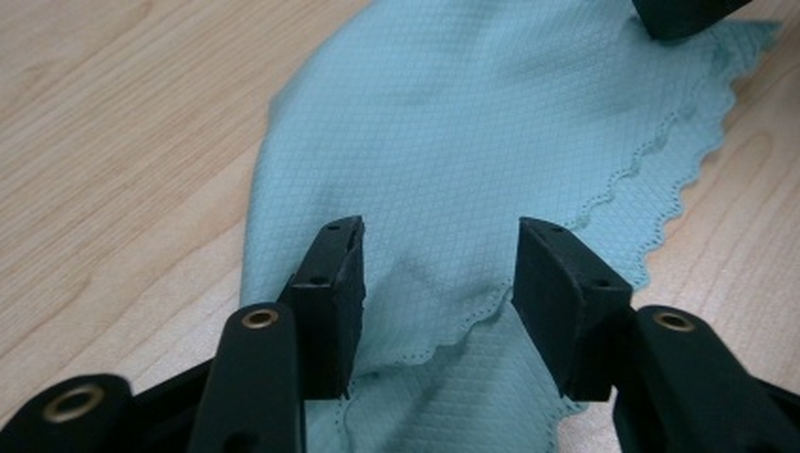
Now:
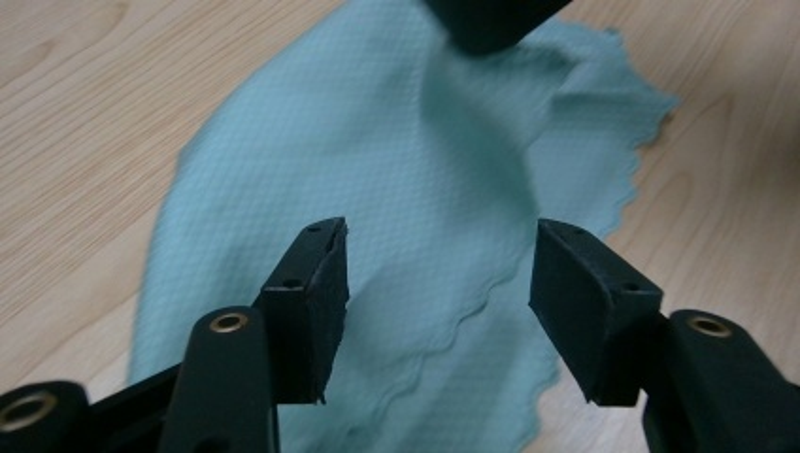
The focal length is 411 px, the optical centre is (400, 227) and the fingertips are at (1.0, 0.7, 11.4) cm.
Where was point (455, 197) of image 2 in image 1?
[531, 149]
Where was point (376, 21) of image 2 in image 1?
out of view
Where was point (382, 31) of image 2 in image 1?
out of view
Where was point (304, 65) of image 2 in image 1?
[390, 18]
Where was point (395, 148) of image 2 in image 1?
[473, 100]
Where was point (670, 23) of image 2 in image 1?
out of view
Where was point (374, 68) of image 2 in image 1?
[455, 23]
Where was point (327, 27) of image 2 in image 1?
out of view
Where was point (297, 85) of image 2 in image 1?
[383, 38]
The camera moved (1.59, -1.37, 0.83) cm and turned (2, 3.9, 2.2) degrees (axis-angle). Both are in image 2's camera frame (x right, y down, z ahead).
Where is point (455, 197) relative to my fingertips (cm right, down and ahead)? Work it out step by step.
Same point in image 1: (531, 149)
Lens distortion: small
With the camera's turn undone = (531, 149) rotated by (-2, -3.9, -2.2) degrees = (497, 161)
Disparity in x = 497 - 455 = 42 px
Pixels from centre = 497 - 400 = 97 px
Depth = (focal length * move right - pixels from centre * move ahead) / disparity = (411 * 1.59 - 97 * 0.83) / 42 = (653.49 - 80.51) / 42 = 572.98 / 42 = 13.6 cm
Right of the camera = (x - centre x) * depth / focal length = (455 - 400) * 13.6 / 411 = 1.8 cm
Down from the camera = (y - centre y) * depth / focal length = (197 - 227) * 13.6 / 411 = -1.0 cm
From the fingertips = (right, down, depth) - fingertips = (1.8, -1.0, 13.6) - (1.0, 0.7, 11.4) = (0.8, -1.7, 2.2) cm
Between the fingers? no
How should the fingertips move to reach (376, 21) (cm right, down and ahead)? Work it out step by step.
Same point in image 1: out of view, so can't triangulate
Depth by eye ≈ 14.8 cm
Right of the camera = (x - centre x) * depth / focal length = (376 - 400) * 14.8 / 411 = -0.9 cm
Down from the camera = (y - centre y) * depth / focal length = (21 - 227) * 14.8 / 411 = -7.4 cm
From the fingertips = (right, down, depth) - fingertips = (-0.9, -7.4, 14.8) - (1.0, 0.7, 11.4) = (-1.9, -8.1, 3.4) cm
Between the fingers? no
